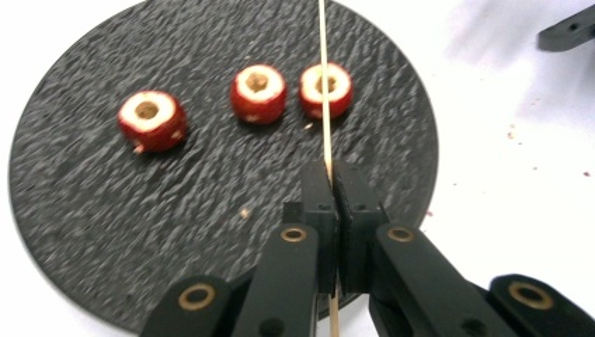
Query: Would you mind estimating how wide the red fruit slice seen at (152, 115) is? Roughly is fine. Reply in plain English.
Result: The estimated width of the red fruit slice seen at (152, 115) is 3 cm.
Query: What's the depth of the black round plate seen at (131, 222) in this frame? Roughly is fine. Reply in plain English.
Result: The camera sees the black round plate seen at (131, 222) at a depth of 14 cm.
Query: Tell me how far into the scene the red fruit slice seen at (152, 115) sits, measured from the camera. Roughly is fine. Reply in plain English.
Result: Relative to the camera, the red fruit slice seen at (152, 115) sits at a depth of 15 cm.
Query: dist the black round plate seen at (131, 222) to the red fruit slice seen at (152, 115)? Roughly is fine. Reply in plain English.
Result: The straight-line distance between the black round plate seen at (131, 222) and the red fruit slice seen at (152, 115) is 5 cm.
